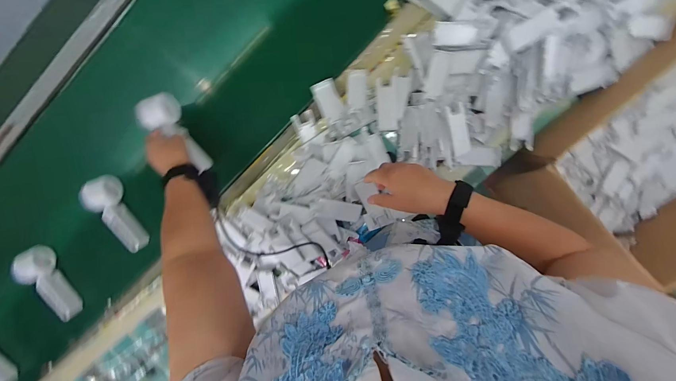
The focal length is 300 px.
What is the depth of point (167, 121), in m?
0.565
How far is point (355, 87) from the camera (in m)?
0.584
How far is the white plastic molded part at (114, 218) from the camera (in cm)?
66.4
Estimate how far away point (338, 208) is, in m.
0.612
